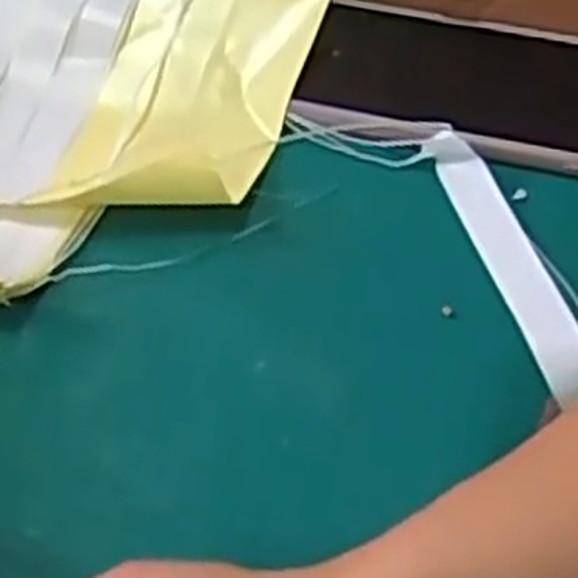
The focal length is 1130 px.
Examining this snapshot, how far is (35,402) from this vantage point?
46.1 centimetres

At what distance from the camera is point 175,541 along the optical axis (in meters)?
0.433

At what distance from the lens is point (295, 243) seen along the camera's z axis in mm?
510

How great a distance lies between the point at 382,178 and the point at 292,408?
130 mm

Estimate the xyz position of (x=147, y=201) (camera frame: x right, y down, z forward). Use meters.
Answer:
(-0.063, -0.039, 0.503)

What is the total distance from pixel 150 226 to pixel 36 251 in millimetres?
52

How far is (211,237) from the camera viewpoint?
0.509 meters

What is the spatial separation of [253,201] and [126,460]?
0.452ft

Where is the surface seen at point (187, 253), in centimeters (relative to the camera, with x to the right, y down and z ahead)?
(-4.5, -1.6, 50.5)

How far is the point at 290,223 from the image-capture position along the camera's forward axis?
51.5 centimetres

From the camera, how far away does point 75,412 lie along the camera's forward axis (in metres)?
0.457

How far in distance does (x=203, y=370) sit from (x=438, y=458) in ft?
0.335

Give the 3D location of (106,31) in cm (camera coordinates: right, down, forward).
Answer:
(-9.6, -13.5, 59.1)

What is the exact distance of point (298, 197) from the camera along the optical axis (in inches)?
20.50

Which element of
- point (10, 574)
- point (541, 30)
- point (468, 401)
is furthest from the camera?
point (541, 30)

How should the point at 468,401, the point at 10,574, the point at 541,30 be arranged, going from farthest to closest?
the point at 541,30, the point at 468,401, the point at 10,574

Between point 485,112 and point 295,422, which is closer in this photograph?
point 295,422

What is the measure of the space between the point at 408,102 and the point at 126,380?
0.235 metres

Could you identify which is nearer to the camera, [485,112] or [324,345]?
[324,345]

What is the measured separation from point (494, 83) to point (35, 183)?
0.783ft

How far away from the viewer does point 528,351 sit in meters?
0.469

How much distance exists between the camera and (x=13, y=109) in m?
0.540

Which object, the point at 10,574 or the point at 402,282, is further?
the point at 402,282
